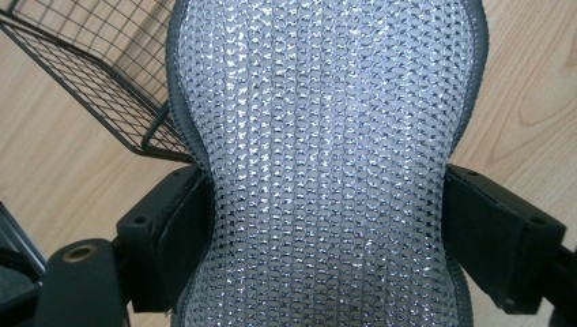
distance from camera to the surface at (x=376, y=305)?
Roughly 3.3 inches.
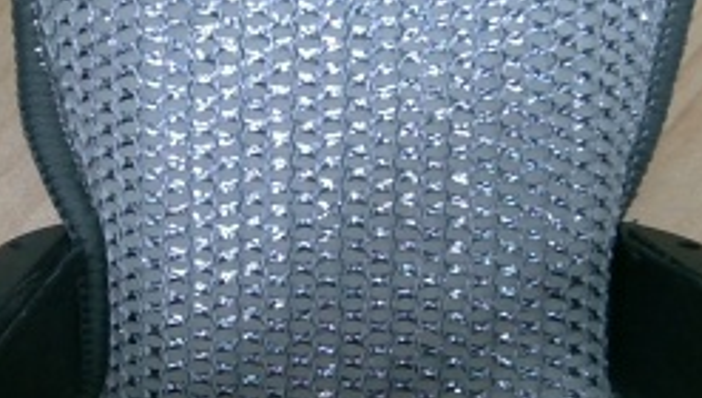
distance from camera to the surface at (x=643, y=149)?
Roughly 3.5 inches.
